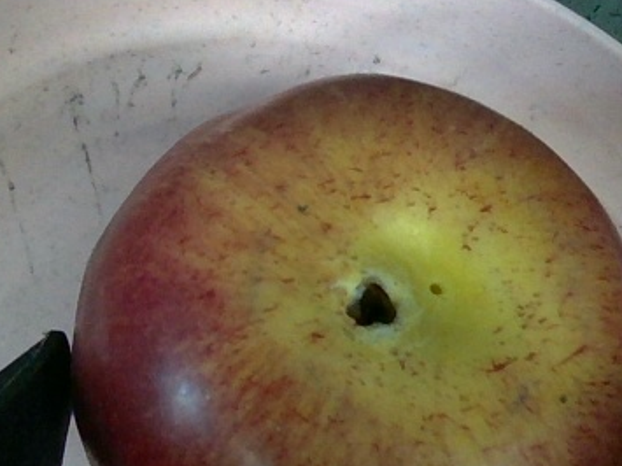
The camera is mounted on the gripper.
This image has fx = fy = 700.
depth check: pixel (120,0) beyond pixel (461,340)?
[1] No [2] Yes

2

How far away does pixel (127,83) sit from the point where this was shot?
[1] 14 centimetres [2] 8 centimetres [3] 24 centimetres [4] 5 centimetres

1

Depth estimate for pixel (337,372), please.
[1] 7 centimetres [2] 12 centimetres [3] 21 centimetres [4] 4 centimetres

1

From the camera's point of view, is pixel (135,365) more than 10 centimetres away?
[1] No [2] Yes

1

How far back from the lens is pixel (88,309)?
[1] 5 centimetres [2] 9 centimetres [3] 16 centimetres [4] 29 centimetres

2

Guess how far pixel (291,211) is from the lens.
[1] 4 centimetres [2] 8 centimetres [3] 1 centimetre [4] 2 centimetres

2

